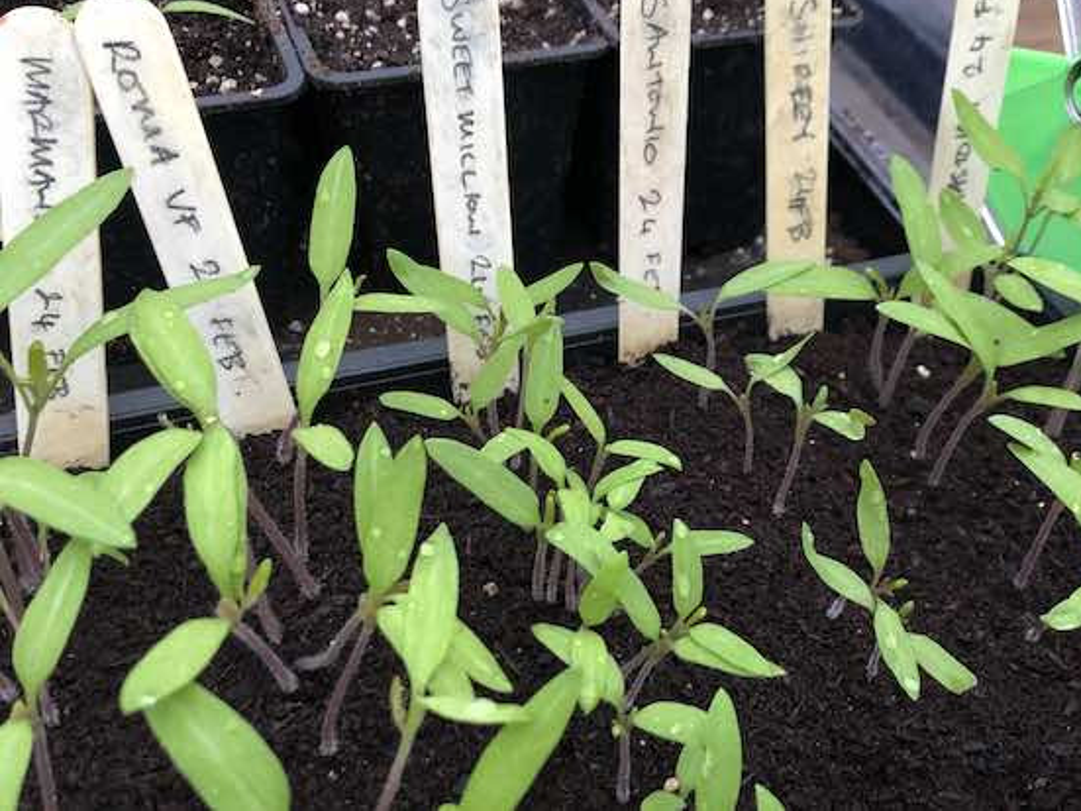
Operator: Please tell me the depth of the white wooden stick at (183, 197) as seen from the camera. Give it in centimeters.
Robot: 43.3 cm
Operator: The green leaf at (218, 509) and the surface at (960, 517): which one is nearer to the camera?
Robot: The green leaf at (218, 509)
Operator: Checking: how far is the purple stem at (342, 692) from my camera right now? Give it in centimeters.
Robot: 39.7 cm
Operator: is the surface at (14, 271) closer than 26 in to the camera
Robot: Yes
